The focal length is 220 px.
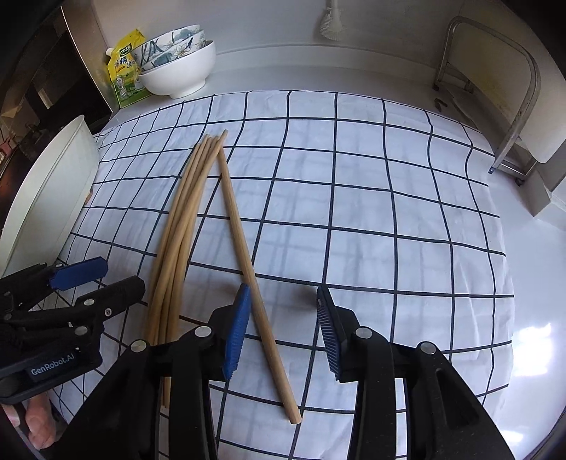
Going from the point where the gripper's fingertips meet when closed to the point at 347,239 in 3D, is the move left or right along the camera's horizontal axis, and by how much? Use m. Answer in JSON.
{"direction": "right", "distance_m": 0.041}

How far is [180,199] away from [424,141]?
0.748 feet

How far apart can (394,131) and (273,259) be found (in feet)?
0.527

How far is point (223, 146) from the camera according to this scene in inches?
7.61

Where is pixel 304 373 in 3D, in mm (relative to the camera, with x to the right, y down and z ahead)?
(12, 76, 108)

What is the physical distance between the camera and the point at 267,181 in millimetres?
169

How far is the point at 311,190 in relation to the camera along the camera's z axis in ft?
0.528

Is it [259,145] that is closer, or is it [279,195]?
[279,195]

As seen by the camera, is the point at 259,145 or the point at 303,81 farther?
the point at 303,81

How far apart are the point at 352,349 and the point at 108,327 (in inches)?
7.18

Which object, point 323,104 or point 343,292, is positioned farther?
point 323,104

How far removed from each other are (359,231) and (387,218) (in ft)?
0.082

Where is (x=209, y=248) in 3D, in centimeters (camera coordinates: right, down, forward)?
(-5.3, 0.5, 14.8)

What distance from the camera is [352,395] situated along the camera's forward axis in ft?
0.324

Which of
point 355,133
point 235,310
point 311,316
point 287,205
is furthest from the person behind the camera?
point 355,133

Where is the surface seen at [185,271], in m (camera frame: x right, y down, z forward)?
(-0.069, 0.021, 0.143)

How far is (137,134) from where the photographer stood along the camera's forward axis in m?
0.229

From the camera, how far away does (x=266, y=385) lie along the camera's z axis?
10.7cm

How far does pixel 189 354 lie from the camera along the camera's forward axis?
0.210 feet

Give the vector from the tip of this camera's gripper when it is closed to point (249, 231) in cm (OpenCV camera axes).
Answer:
(-2.5, -4.4, 2.2)

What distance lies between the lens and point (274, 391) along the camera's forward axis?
0.105 meters

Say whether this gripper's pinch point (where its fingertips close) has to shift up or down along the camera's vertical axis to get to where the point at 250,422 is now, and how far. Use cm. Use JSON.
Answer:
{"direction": "down", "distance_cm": 7.2}

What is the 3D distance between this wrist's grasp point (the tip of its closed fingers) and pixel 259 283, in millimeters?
20

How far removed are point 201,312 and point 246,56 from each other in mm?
405

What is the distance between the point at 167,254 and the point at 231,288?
0.173ft

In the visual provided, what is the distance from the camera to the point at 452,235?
0.428 ft

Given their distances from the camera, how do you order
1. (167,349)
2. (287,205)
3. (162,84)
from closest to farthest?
1. (167,349)
2. (287,205)
3. (162,84)
